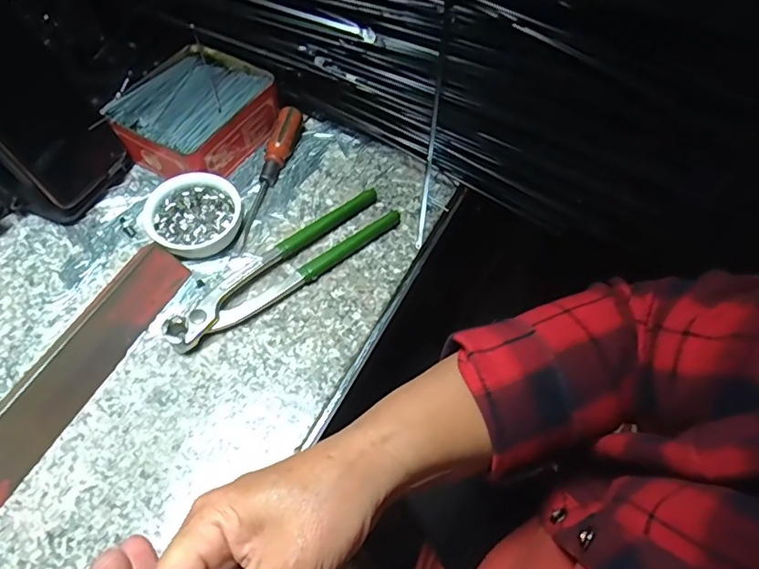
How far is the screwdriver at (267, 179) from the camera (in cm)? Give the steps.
Edge pixels: (296, 108), (238, 253)
Actual size across the view ≈ 13.3 cm
Size in pixels = √((296 − 238)² + (253 − 108)²) = 156 px
Focal length ≈ 520 px
Depth = focal length × actual size / size in pixels = 520 × 13.3 / 156 = 44.3 cm
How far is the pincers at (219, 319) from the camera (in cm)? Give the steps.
Edge pixels: (177, 353), (395, 210)
Actual size across the view ≈ 19.9 cm
Size in pixels = √((395 − 177)² + (353 − 210)²) = 261 px
Depth = focal length × actual size / size in pixels = 520 × 19.9 / 261 = 39.6 cm
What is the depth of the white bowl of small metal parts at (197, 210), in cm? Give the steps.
Edge pixels: (141, 214), (242, 214)
Actual size across the view ≈ 8.1 cm
Size in pixels = 242 − 141 = 101 px
Depth = focal length × actual size / size in pixels = 520 × 8.1 / 101 = 41.7 cm
